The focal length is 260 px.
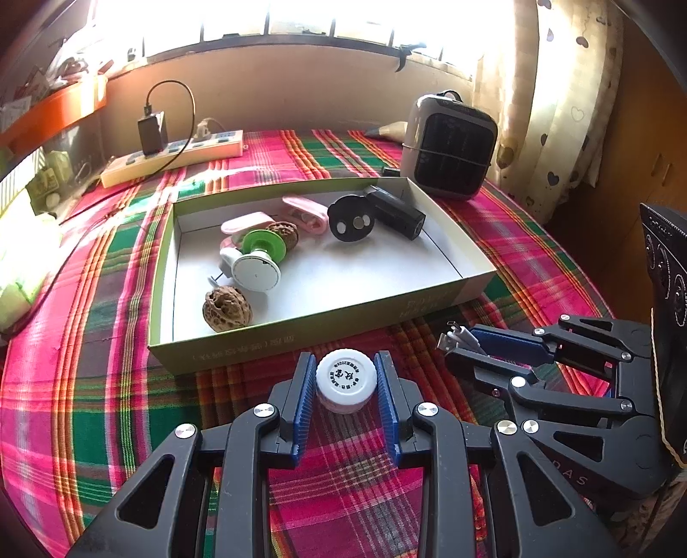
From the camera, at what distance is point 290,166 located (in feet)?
1.093

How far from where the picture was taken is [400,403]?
0.082 meters

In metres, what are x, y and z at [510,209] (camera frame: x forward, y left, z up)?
(0.362, -0.278, 0.138)

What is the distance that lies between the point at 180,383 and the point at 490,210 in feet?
1.377

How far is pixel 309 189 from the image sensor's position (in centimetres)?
23.5

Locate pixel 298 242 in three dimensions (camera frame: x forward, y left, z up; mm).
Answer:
(223, 39, 42)

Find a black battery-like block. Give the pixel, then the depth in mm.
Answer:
[397, 213], 234 mm

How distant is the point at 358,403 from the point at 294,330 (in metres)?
0.055

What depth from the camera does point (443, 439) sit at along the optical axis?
63 millimetres

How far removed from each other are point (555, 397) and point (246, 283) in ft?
0.633

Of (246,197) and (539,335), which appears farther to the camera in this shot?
(246,197)

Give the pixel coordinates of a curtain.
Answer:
(558, 107)

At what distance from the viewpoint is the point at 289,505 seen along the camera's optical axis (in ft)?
0.329

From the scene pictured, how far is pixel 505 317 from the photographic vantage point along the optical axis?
0.661 feet

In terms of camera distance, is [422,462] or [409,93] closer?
[422,462]

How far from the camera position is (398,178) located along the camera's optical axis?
0.260 meters

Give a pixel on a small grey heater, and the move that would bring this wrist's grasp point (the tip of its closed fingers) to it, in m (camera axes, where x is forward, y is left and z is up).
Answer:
[451,150], offset (0.138, -0.131, 0.205)

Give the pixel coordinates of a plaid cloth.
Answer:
(107, 386)

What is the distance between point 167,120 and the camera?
15.15 inches

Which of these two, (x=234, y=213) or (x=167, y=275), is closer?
(x=167, y=275)

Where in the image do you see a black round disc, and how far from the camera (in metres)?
(351,218), 0.224 metres

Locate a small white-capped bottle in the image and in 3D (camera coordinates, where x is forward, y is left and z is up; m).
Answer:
(346, 381), at (0.106, -0.001, -0.037)

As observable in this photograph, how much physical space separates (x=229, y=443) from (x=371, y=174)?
36.0 centimetres
